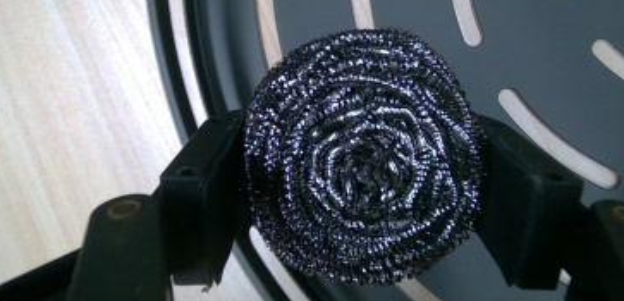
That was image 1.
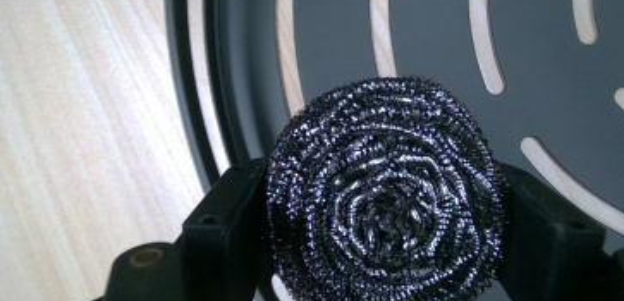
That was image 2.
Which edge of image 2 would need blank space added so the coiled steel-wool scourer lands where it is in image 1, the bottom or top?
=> bottom
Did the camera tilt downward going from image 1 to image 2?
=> no
